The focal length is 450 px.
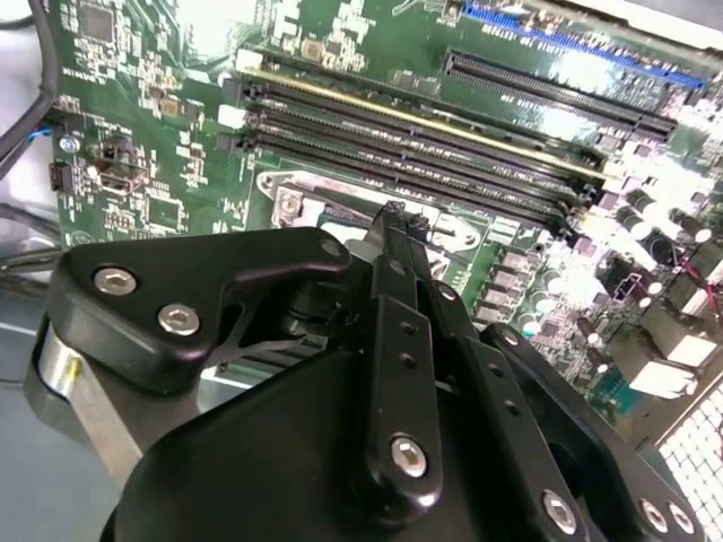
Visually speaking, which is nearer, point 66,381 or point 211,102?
point 66,381

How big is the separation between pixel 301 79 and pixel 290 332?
8.6 centimetres

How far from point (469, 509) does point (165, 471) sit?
0.04 metres

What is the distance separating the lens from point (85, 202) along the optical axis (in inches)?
8.28

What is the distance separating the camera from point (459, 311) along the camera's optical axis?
0.12m

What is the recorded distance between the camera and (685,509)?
3.22 inches

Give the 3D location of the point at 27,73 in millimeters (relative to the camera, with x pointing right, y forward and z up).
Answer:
(-145, 194, 85)

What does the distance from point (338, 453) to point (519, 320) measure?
17.8cm

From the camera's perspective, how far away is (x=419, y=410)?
0.233 feet

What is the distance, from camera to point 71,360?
0.07m

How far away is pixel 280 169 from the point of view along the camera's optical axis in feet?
0.64

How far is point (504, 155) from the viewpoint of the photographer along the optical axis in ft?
0.60

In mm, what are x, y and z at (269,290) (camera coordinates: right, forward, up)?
(-19, 97, -5)

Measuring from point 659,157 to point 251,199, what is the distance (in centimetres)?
17.3

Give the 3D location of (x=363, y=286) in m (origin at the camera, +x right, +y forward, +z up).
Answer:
(0.001, 0.113, -0.004)

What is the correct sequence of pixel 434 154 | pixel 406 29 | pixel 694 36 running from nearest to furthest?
pixel 694 36 → pixel 406 29 → pixel 434 154

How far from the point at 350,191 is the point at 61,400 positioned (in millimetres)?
141

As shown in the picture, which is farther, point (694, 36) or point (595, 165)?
point (595, 165)

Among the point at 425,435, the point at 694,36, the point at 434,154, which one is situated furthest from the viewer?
the point at 434,154

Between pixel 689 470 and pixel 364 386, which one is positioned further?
pixel 689 470

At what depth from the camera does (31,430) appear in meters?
0.20

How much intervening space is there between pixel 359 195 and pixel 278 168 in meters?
0.04

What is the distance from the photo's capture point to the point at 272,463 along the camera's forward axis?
61 mm
